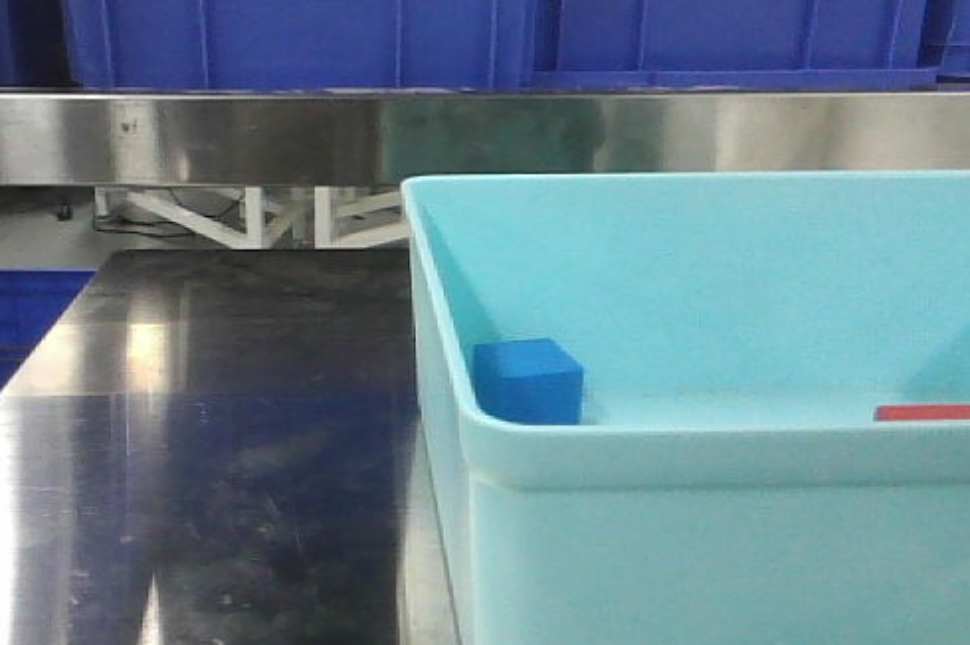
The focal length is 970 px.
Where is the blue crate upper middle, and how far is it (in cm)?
(147, 4), 68.1 cm
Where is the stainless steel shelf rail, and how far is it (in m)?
(8, 139), 0.633 m
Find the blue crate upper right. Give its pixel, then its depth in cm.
(616, 2), 78.3 cm
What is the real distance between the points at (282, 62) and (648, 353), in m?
0.387
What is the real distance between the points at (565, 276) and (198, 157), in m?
0.308
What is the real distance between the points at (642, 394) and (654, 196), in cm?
8.8
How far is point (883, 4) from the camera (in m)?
0.785
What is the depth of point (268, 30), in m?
0.691
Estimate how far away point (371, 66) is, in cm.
70.1
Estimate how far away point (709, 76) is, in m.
0.802
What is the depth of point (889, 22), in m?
0.794
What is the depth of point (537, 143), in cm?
63.8
